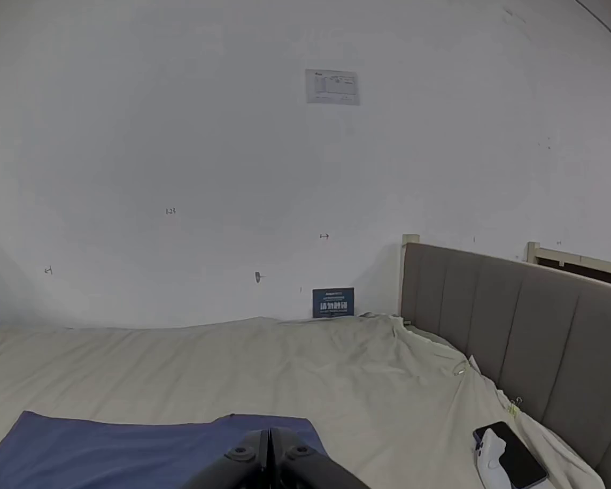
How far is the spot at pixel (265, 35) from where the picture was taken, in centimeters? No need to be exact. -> 114
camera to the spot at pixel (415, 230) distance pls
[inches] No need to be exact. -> 51
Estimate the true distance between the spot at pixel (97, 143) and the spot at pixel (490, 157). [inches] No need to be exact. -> 71
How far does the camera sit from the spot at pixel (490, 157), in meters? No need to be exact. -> 1.32
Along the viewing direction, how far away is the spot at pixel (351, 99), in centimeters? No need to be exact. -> 121
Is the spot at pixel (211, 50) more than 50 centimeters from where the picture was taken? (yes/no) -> yes
